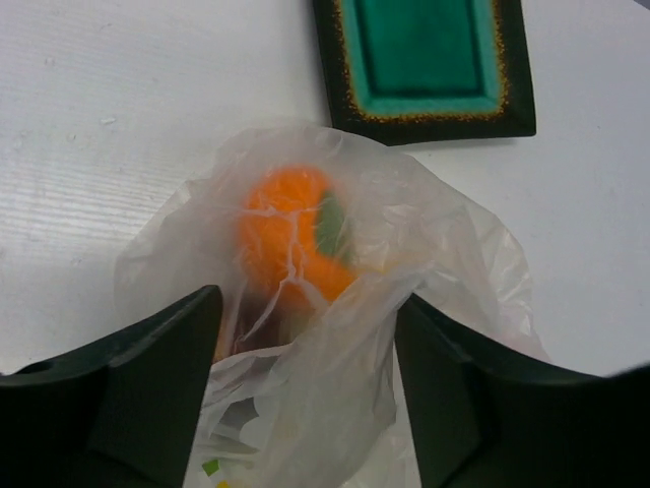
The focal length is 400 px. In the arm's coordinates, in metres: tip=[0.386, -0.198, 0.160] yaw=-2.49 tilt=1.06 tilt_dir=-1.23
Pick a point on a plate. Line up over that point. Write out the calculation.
Plate: pixel (418, 70)
Where the gripper would land: (220, 291)
Error right in the picture ≈ 0.143 m
Error up in the picture ≈ 0.176 m
Picture right, in the arm's axes = (cos(yaw), sin(yaw)) = (cos(-2.49), sin(-2.49)) = (-0.795, -0.606)
Picture up, in the arm's axes = (-sin(yaw), cos(yaw)) = (0.606, -0.795)
Move = error right × picture right + error up × picture up = 0.143 × (-0.795, -0.606) + 0.176 × (0.606, -0.795) = (-0.007, -0.227) m
Goal = tip + move = (0.386, -0.198) + (-0.007, -0.227) = (0.379, -0.425) m
Distance to move = √((-0.007)² + (-0.227)²) = 0.227 m
Lined up to begin with (within 0.02 m)? 0.227 ≥ 0.02, so no
